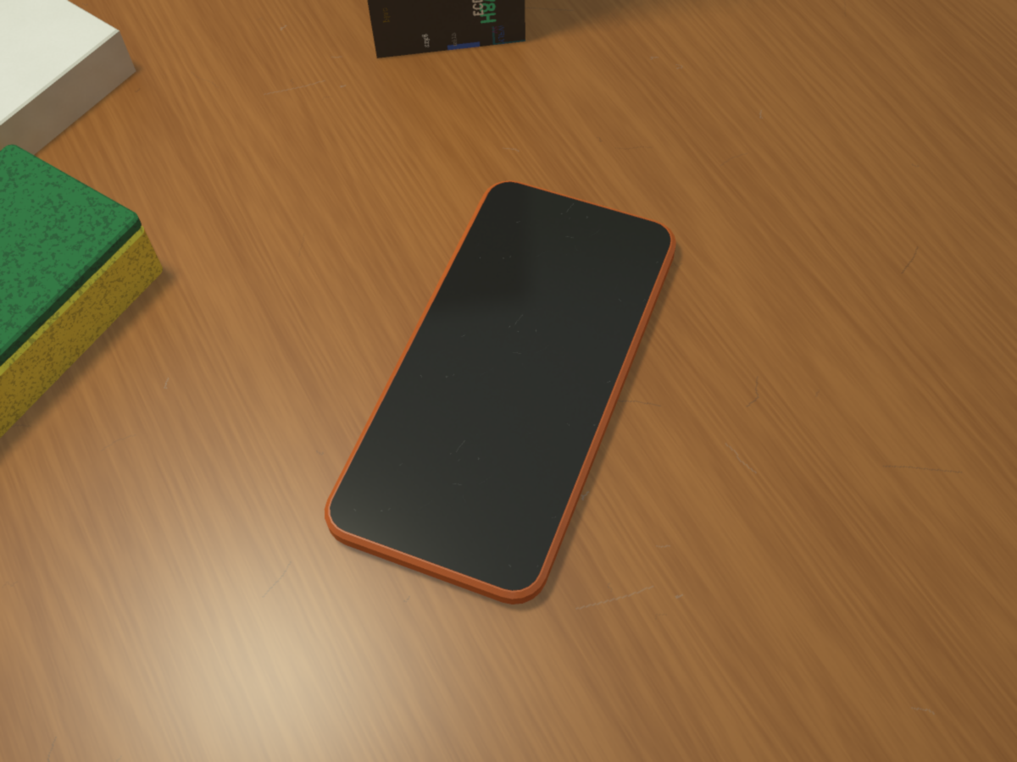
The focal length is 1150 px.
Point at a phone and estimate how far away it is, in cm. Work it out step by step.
Position in the image: (503, 393)
Opposite edges: (406, 345), (608, 425)
Apparent span = sqrt((608 - 406)**2 + (425 - 345)**2) = 217 px
Actual span ~ 7.4 cm
Depth = focal length * actual span / apparent span = 1150 * 7.4 / 217 = 39.2 cm
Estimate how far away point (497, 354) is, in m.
0.39
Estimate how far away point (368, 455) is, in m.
0.37
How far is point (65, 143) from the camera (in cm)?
45.4
